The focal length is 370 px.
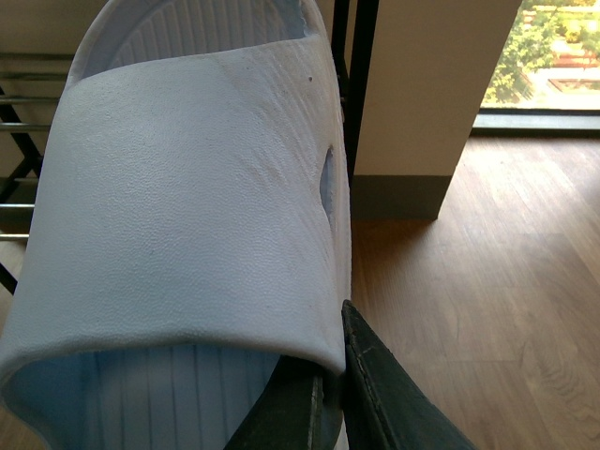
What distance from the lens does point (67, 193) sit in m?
0.078

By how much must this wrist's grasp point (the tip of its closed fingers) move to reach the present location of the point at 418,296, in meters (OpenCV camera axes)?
(0.197, 0.094, 0.545)

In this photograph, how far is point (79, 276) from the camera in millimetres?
68

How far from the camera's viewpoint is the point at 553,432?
0.512 meters

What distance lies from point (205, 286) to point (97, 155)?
0.132 feet

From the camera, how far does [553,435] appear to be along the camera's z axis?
509 millimetres

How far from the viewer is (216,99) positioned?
0.079 meters

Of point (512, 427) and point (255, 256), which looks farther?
point (512, 427)

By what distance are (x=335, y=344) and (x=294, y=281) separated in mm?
15

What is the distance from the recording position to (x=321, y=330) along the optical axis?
0.072 m

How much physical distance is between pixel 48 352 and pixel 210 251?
0.112 ft

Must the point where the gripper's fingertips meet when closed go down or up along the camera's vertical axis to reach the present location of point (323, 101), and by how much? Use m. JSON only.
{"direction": "up", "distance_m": 0.056}

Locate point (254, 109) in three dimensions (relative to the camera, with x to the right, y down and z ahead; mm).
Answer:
(-10, -26, 81)

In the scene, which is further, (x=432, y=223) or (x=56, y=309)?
(x=432, y=223)

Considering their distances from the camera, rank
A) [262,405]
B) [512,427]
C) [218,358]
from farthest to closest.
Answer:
[512,427] → [218,358] → [262,405]

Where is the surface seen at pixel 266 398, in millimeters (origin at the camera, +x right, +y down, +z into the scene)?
(-6, 29, 63)

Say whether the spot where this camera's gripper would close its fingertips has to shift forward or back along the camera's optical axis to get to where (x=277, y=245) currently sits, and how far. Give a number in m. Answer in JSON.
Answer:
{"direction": "back", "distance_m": 0.029}

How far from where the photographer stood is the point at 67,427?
0.101 m

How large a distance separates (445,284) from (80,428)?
0.649 metres

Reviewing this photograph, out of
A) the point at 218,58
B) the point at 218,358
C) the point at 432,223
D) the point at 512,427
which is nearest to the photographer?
the point at 218,58

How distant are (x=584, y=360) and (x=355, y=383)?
69.5cm

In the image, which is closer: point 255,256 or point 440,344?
point 255,256

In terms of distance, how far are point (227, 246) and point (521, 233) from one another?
2.773 feet

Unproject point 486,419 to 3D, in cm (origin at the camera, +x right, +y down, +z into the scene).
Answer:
(26.0, 26.6, 51.7)

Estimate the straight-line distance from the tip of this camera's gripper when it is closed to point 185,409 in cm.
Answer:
5.5

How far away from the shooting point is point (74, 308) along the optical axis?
0.065m

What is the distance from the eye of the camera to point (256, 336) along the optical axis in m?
0.065
